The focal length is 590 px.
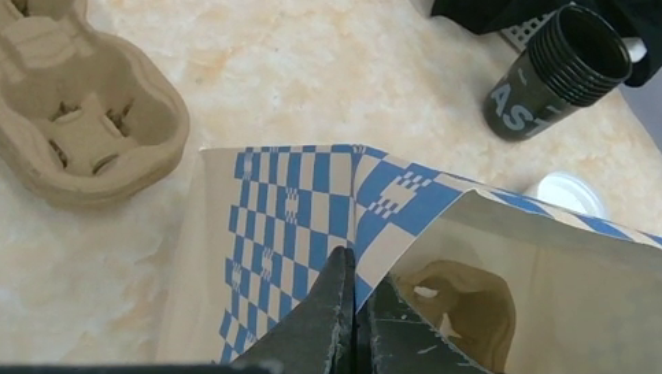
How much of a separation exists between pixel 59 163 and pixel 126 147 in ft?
0.153

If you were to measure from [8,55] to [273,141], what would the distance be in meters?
0.204

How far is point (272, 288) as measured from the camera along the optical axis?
0.186 m

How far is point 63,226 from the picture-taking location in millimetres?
396

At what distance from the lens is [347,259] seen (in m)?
0.136

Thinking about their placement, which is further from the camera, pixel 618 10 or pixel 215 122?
pixel 618 10

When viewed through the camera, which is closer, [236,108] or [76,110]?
[76,110]

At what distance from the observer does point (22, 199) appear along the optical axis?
393 millimetres

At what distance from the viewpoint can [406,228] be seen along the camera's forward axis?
0.122 meters

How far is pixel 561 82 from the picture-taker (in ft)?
1.733

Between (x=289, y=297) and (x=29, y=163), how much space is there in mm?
226

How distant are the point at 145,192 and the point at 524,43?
477mm

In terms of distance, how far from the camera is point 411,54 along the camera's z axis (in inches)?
24.61

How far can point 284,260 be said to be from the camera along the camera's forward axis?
0.178 m

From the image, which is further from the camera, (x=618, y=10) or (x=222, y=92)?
(x=618, y=10)

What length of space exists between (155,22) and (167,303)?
0.823 feet

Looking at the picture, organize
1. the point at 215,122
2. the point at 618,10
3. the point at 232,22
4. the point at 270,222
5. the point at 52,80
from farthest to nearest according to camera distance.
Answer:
the point at 618,10 → the point at 232,22 → the point at 215,122 → the point at 52,80 → the point at 270,222

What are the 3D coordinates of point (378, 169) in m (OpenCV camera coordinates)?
(0.012, -0.004, 0.145)

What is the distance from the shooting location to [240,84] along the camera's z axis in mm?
512

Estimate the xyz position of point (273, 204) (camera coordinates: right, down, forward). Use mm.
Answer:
(-18, 6, 192)

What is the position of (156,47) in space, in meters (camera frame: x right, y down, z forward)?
(-0.143, -0.115, 0.494)

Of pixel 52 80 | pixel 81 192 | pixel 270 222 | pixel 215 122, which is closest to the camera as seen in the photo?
pixel 270 222

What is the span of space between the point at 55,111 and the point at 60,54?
4.0cm
